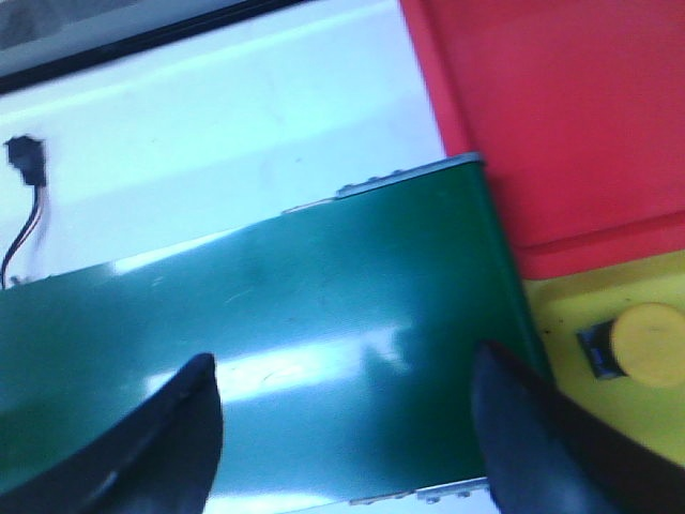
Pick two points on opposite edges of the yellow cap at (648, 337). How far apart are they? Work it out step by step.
True size ≈ 3.6 cm
Opposite edges: (648, 303), (648, 384)
Apparent size = 384 - 303 = 81 px
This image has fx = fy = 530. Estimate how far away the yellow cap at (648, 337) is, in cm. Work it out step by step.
Distance = focal length × true size / apparent size = 530 × 3.6 / 81 = 23.6 cm
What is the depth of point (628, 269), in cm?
30.8
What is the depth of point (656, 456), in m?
0.072
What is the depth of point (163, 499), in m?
0.083
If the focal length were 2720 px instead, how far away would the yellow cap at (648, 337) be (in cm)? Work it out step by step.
Distance = focal length × true size / apparent size = 2720 × 3.6 / 81 = 120.9 cm
